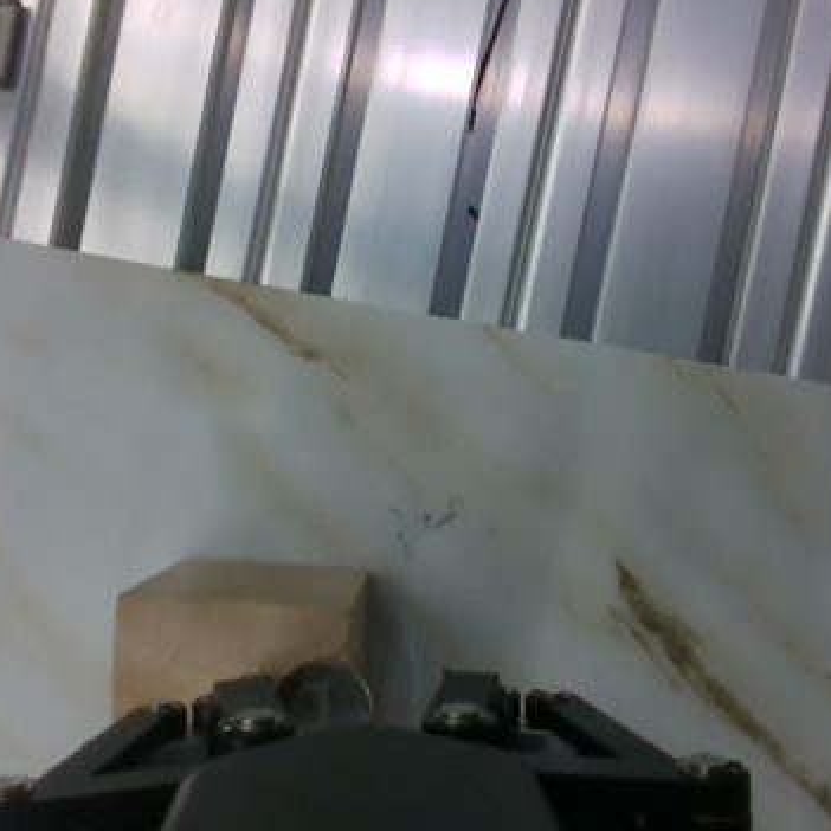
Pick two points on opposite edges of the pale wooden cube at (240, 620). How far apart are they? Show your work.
Actual size ≈ 6.5 cm
Edges: (115, 646), (365, 595)
Size in the image = √((365 - 115)² + (646 - 595)²) = 255 px
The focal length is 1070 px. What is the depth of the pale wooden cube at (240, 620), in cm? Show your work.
Distance = focal length · actual size / size in the image = 1070 · 6.5 / 255 = 27.3 cm
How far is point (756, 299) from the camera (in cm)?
31.5
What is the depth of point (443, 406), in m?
0.32
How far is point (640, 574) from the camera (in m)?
0.31
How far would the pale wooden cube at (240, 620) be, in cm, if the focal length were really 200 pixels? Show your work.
Distance = focal length · actual size / size in the image = 200 · 6.5 / 255 = 5.1 cm
